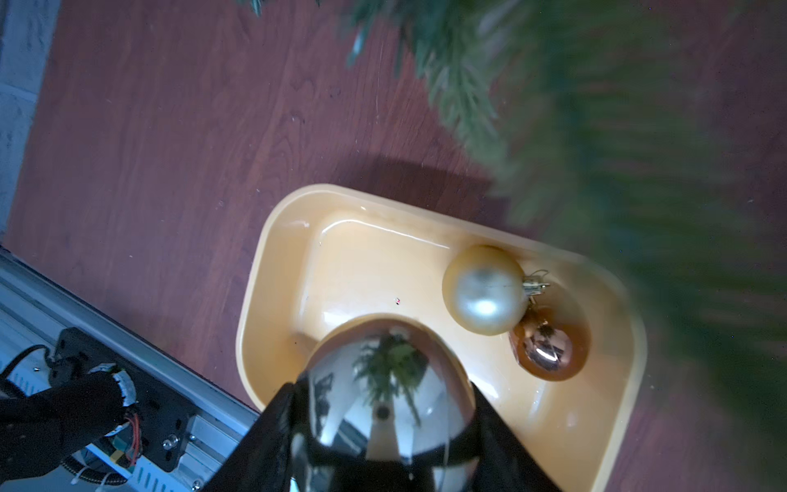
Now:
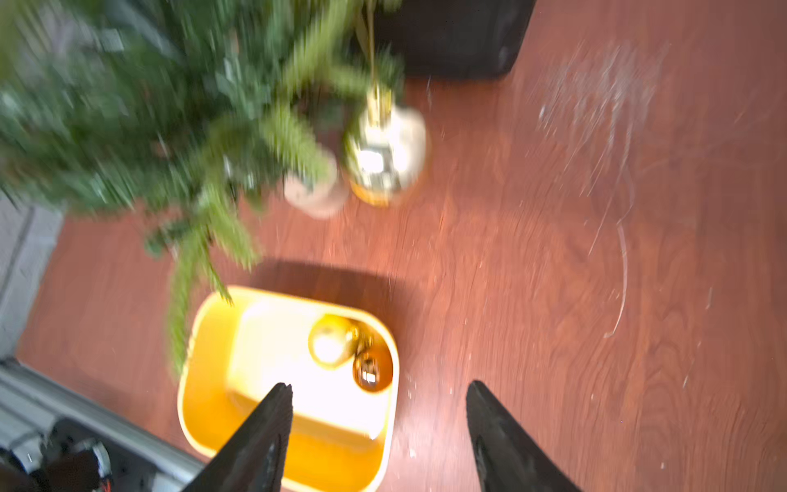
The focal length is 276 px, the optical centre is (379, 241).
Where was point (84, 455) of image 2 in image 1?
[102, 379]
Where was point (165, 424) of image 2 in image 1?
[204, 357]
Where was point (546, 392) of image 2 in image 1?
out of view
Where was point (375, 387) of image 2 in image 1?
[556, 370]
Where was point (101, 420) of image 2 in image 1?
[120, 338]
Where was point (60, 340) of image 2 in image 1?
[59, 231]
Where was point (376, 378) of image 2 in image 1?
[561, 358]
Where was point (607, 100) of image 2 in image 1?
out of view
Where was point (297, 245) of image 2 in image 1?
[410, 135]
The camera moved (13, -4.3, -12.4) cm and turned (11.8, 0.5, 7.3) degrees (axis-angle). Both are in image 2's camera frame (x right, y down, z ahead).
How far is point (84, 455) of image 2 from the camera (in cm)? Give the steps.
Match in image 1: (102, 379)
Lens distortion: small, but non-square pixels can throw off triangulation
Depth ≈ 37.0 cm
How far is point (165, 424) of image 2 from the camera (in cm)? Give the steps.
Match in image 1: (204, 357)
Lens distortion: small, but non-square pixels can throw off triangulation
Depth ≈ 38.3 cm
